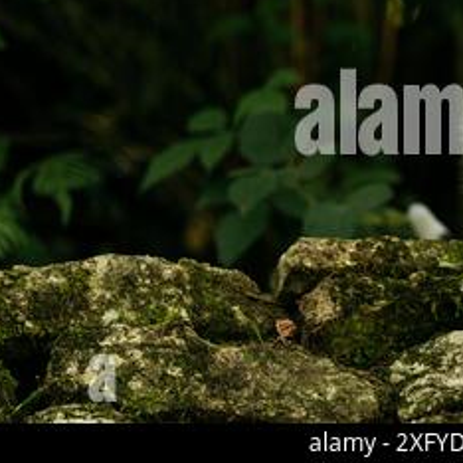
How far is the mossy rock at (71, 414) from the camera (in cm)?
269.3
